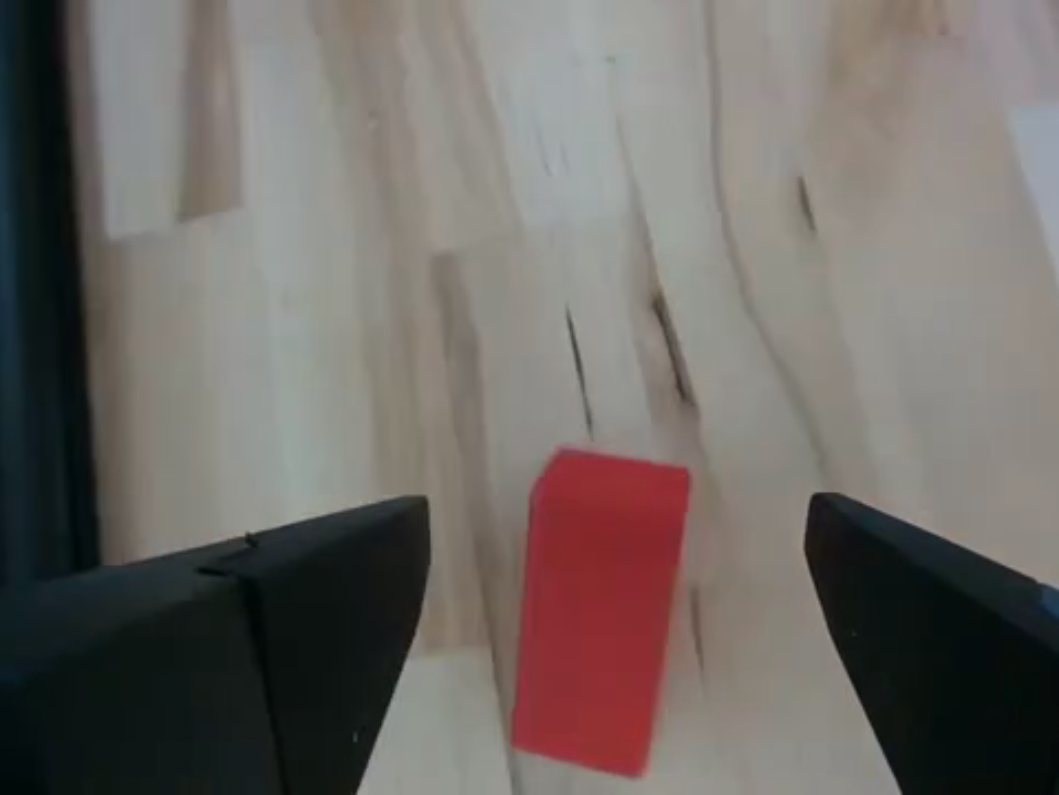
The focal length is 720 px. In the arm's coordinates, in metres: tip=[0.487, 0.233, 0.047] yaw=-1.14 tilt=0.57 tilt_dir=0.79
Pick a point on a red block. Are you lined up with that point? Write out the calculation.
Red block: pixel (601, 608)
Going straight down, the gripper lands at: (635, 530)
Error right in the picture ≈ -0.007 m
Error up in the picture ≈ -0.015 m
Picture right, in the arm's axes = (cos(yaw), sin(yaw)) = (cos(-1.14), sin(-1.14)) = (0.418, -0.909)
Picture up, in the arm's axes = (-sin(yaw), cos(yaw)) = (0.909, 0.418)
Move = error right × picture right + error up × picture up = -0.007 × (0.418, -0.909) + (-0.015) × (0.909, 0.418) = (-0.017, 0.000) m
Target = tip + move = (0.487, 0.233) + (-0.017, 0.000) = (0.470, 0.233) m
Length of the move = √((-0.017)² + 0.000²) = 0.017 m
Lined up (within 0.02 m)? 0.017 < 0.02, so yes
